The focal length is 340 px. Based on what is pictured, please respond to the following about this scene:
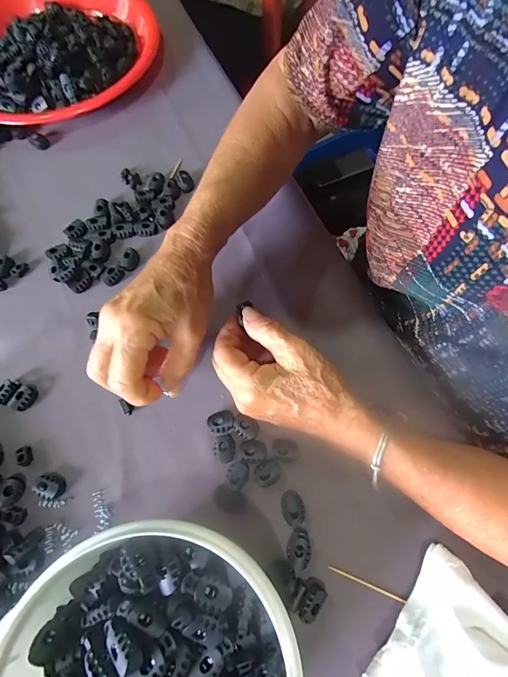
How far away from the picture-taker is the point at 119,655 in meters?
0.172

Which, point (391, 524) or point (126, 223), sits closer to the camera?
point (391, 524)

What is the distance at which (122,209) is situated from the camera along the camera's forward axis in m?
0.364

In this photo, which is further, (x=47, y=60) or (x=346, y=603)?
(x=47, y=60)

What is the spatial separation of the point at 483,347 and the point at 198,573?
23.4 cm

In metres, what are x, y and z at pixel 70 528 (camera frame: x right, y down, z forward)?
(-0.139, 0.150, 0.270)

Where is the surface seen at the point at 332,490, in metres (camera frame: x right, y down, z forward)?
(0.065, 0.123, 0.260)

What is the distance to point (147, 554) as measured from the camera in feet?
0.636

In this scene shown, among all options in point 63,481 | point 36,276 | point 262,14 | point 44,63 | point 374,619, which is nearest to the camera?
point 374,619

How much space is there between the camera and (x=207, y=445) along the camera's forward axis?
28.2cm

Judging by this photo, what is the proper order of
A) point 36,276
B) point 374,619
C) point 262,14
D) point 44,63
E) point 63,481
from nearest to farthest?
point 374,619
point 63,481
point 36,276
point 44,63
point 262,14

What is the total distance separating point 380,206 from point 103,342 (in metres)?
0.242

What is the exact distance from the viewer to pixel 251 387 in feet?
0.761

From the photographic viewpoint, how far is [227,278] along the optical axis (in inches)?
13.35

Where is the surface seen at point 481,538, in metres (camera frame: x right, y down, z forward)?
(0.150, 0.132, 0.202)

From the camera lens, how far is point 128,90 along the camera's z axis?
1.423ft

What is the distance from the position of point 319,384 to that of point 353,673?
20.0 cm

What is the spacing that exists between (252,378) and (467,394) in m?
0.168

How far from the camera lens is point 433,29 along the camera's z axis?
192 millimetres

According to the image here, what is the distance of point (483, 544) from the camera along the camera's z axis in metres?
0.203

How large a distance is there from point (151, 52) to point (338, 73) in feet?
0.958

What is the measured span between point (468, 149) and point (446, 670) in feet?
1.025
